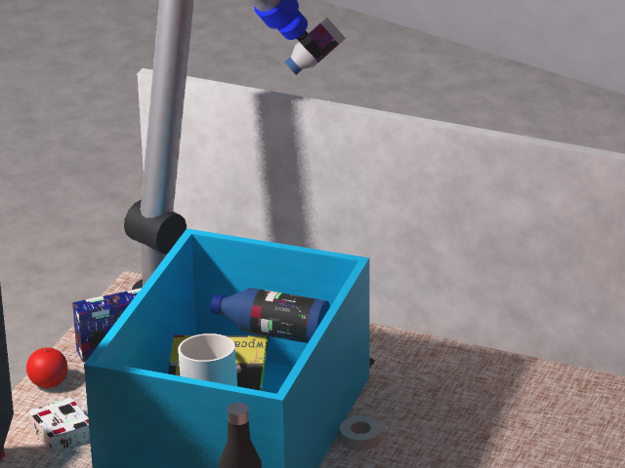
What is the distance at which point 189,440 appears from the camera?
3.182 m

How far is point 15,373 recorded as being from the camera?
506.8 cm

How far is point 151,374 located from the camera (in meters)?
3.151

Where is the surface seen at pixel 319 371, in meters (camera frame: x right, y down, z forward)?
(0.011, 0.201, 3.249)

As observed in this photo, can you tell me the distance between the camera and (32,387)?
351.9 cm

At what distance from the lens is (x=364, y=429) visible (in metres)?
3.398

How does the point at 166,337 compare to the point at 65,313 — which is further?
the point at 65,313

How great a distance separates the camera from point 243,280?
349.9cm

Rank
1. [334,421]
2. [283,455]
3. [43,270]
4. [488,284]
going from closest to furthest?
[283,455] → [334,421] → [488,284] → [43,270]

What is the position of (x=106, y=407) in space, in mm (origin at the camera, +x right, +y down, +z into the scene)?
(-295, 249, 3202)

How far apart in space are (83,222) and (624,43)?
5.245 feet

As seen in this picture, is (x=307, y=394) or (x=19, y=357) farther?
(x=19, y=357)

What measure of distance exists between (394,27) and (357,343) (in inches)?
129.30

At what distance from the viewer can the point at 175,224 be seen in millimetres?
3622

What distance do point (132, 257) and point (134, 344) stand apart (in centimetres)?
218.9

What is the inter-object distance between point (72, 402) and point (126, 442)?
235 millimetres

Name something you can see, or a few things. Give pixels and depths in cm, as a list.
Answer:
- bottle (272, 313): 331.9 cm

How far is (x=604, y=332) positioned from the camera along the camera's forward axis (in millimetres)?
3630
